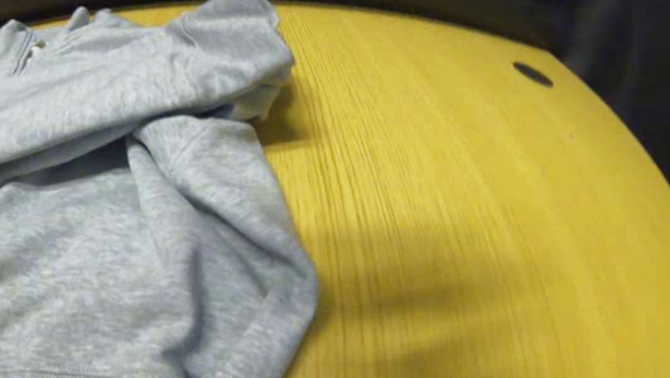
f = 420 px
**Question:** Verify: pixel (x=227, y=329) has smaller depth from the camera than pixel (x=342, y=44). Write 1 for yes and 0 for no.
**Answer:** 1

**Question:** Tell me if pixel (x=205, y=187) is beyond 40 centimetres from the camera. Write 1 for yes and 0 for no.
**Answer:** 0

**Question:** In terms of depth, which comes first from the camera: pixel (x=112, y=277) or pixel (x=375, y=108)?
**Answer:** Pixel (x=112, y=277).

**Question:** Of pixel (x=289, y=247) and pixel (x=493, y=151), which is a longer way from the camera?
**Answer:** Pixel (x=493, y=151).

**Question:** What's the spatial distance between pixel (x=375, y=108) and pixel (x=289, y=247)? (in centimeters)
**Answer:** Approximately 17.9 centimetres.

